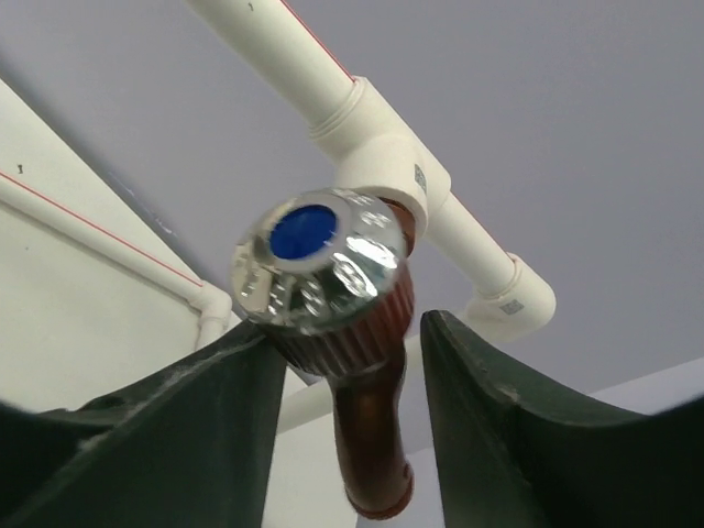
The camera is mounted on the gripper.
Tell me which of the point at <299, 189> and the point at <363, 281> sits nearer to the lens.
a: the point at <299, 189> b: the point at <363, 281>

b

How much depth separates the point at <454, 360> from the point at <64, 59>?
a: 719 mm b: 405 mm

b

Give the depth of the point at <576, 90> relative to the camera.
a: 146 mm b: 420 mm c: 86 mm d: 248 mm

b

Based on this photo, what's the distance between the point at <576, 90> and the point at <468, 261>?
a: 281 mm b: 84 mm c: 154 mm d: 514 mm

a

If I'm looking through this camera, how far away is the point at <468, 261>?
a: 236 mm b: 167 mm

a

